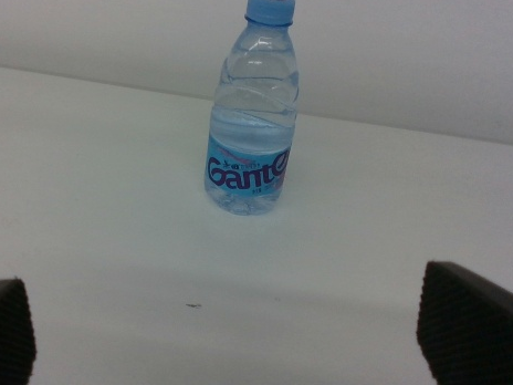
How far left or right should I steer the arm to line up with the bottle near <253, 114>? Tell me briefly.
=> 0.025 meters to the right, approximately.
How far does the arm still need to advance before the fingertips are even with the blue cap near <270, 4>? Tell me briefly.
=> Something like 0.222 meters.
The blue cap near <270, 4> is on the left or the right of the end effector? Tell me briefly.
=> My answer: right.
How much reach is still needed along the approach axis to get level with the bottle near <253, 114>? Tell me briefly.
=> Something like 0.239 meters.
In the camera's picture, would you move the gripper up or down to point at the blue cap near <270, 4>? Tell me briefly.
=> That's a move up.
